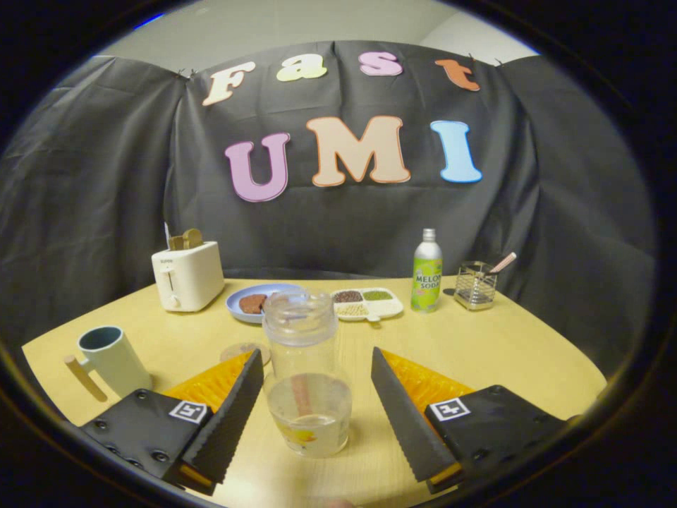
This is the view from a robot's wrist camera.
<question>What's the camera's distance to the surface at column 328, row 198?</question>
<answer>Approx. 80.1 centimetres</answer>
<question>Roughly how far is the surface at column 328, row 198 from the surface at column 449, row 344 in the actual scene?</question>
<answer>Approx. 65.5 centimetres</answer>
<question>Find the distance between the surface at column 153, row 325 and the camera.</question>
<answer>Approx. 38.2 centimetres</answer>
